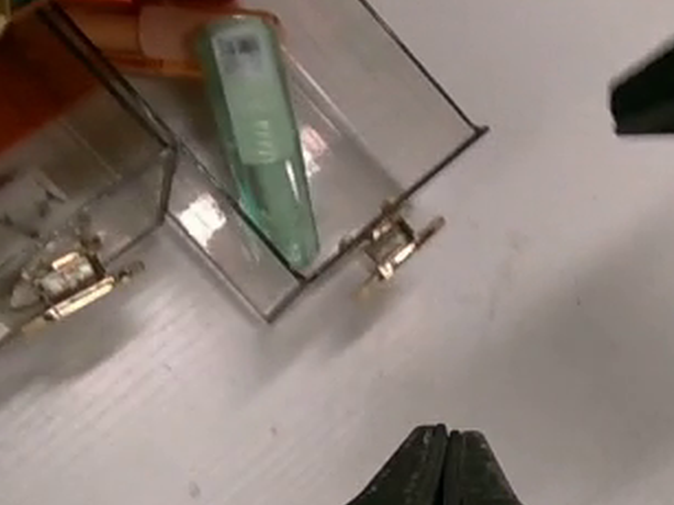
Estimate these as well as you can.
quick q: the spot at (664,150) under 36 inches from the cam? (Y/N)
Y.

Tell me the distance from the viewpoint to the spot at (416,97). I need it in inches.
Roughly 13.8 inches.

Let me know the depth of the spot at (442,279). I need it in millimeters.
Roughly 331 millimeters.

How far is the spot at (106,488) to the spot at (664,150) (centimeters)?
Roughly 26.7 centimeters.

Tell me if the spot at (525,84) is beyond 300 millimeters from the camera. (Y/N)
Y.

